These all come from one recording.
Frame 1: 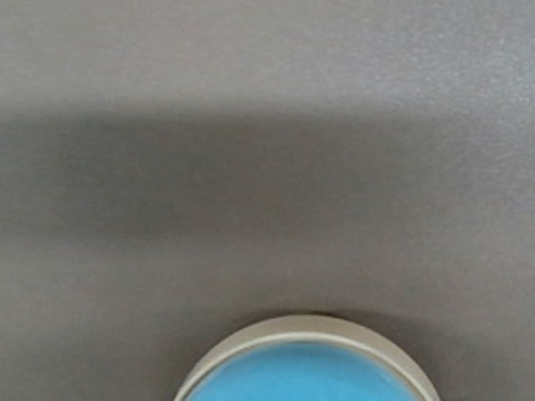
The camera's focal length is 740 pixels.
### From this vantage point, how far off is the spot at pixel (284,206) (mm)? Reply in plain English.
That's 170 mm.

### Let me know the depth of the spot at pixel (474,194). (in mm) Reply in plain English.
I'd estimate 164 mm.

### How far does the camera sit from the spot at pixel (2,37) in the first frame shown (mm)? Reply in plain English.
Around 174 mm.

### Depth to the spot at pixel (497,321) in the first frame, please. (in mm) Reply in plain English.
Around 166 mm.

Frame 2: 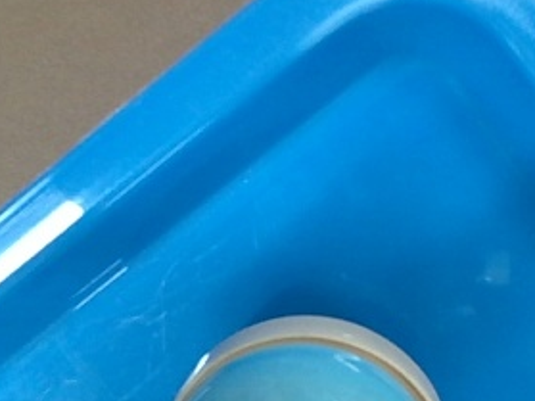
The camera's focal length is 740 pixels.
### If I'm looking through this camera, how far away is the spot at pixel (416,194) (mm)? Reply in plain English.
Close to 171 mm.

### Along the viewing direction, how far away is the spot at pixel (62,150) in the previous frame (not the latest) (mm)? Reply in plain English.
Around 175 mm.

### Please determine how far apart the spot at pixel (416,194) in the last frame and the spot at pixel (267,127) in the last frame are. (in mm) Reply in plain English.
Estimated: 39 mm.

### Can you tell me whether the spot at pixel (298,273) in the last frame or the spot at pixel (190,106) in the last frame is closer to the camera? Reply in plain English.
It's the spot at pixel (190,106) in the last frame.

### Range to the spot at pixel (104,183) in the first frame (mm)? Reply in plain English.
I'd say 174 mm.

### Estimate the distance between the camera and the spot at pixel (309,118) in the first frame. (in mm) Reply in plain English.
167 mm or so.

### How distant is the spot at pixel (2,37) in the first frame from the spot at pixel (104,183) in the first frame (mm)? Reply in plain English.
Straight line: 40 mm.

